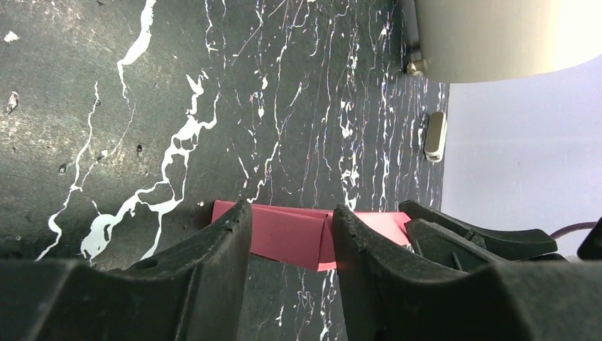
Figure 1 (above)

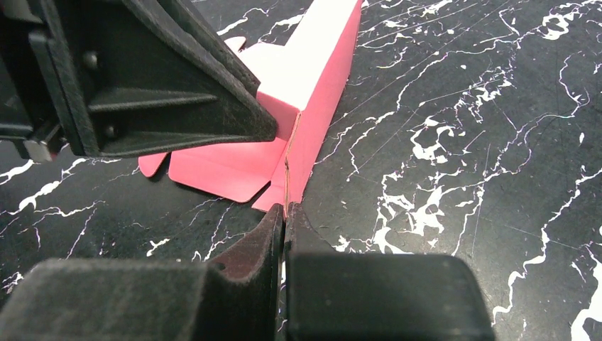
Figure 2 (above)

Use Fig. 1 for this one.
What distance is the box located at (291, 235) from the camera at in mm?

149

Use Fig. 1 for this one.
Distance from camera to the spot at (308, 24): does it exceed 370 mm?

no

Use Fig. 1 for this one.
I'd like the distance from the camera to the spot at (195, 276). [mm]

69

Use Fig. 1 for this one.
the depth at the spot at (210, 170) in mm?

190

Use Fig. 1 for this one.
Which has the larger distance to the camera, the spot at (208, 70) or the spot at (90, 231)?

spot at (208, 70)

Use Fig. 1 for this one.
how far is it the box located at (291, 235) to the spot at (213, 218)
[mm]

65

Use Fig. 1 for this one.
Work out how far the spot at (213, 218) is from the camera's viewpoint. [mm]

191

